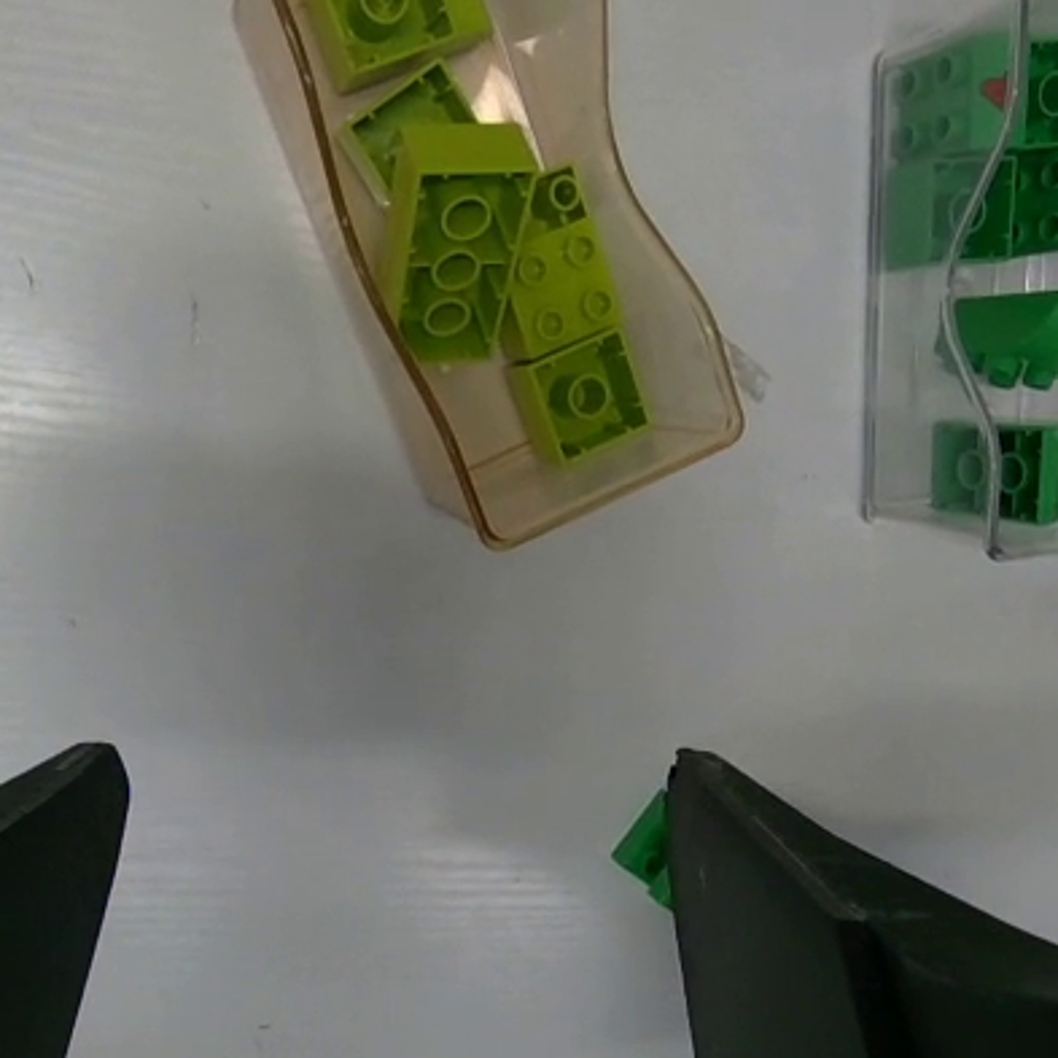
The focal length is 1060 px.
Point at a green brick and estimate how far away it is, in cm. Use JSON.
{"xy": [461, 176], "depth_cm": 25.6}
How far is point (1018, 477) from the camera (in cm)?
35.0
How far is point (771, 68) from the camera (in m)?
0.329
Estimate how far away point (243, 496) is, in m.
0.319
